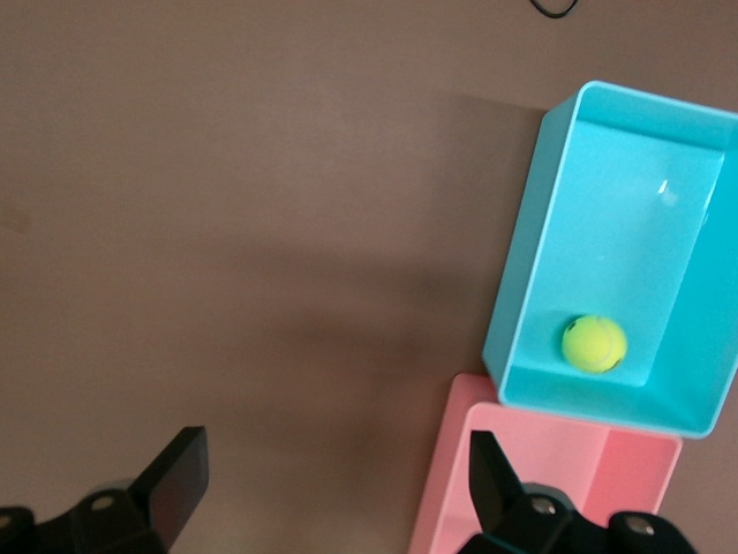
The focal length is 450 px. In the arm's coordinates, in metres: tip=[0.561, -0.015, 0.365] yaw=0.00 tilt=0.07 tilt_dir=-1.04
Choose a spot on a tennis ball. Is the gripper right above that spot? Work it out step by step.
Tennis ball: pixel (595, 343)
Going straight down, the gripper lands at: (348, 275)
Error right in the image ≈ 0.275 m
Error up in the image ≈ -0.075 m
Image right, in the arm's axes = (cos(yaw), sin(yaw)) = (cos(0.00), sin(0.00)) = (1.000, 0.000)
Image up, in the arm's axes = (-sin(yaw), cos(yaw)) = (0.000, 1.000)
Move = error right × image right + error up × image up = 0.275 × (1.000, 0.000) + (-0.075) × (0.000, 1.000) = (0.275, -0.075) m
New position = tip + move = (0.561, -0.015) + (0.275, -0.075) = (0.836, -0.090) m
Distance to move = √(0.275² + (-0.075)²) = 0.285 m
Lined up (within 0.02 m)? 0.285 ≥ 0.02, so no
